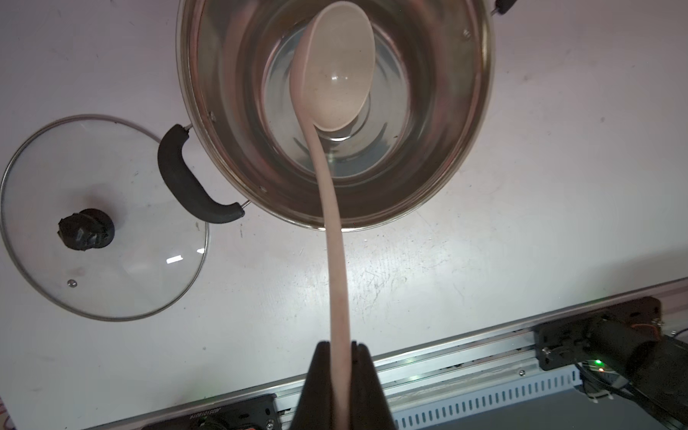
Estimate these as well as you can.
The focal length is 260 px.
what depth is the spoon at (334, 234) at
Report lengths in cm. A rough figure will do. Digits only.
11

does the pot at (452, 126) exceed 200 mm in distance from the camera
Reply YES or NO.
YES

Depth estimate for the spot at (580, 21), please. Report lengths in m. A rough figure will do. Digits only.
0.34

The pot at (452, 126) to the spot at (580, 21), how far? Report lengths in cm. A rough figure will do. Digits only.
26

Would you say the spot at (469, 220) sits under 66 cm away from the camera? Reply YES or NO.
YES

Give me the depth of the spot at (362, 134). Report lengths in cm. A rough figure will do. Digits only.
35

